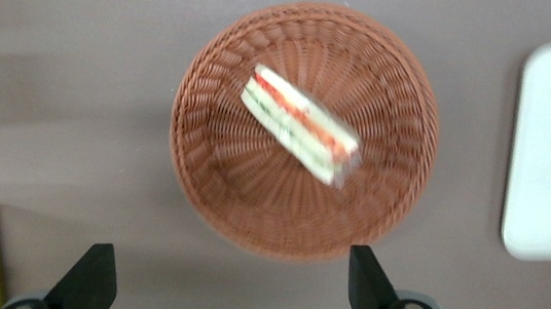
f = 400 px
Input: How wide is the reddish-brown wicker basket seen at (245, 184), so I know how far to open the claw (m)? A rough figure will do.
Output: about 0.29 m
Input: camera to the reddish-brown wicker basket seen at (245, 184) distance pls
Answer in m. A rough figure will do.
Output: about 0.50 m
